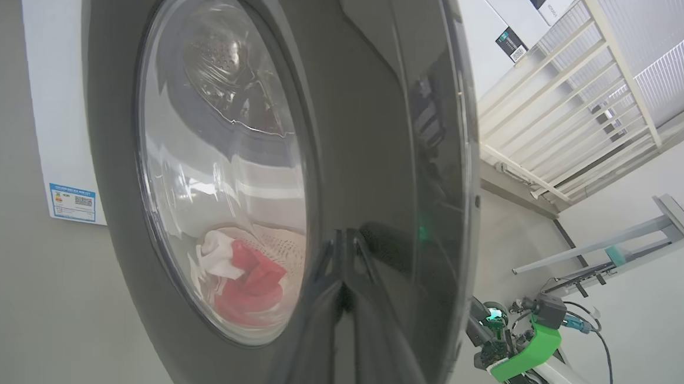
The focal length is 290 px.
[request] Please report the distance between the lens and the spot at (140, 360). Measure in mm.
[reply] 546 mm
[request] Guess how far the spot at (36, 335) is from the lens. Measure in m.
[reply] 0.483 m
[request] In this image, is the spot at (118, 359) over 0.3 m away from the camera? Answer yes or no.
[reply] yes
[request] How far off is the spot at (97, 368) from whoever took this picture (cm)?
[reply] 50.0 cm
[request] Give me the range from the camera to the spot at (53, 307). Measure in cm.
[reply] 52.6 cm
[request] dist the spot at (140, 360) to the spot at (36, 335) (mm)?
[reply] 186 mm
